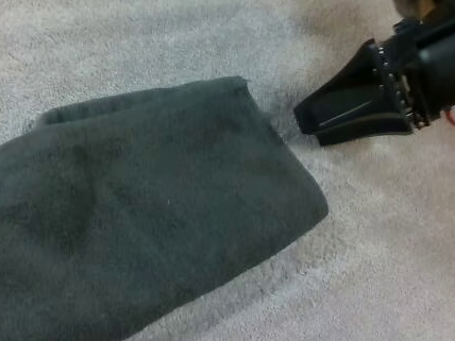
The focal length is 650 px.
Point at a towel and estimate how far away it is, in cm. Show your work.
Position in the image: (97, 243)
Edge pixels: (16, 138), (127, 336)
Size in the image = sqrt((127 - 16)**2 + (336 - 138)**2) = 227 px
Physical size ~ 13.1 cm
Distance = focal length * physical size / size in the image = 650 * 13.1 / 227 = 37.5 cm
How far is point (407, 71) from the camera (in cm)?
38.8
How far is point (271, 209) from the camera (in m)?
0.449
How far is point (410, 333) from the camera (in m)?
0.477
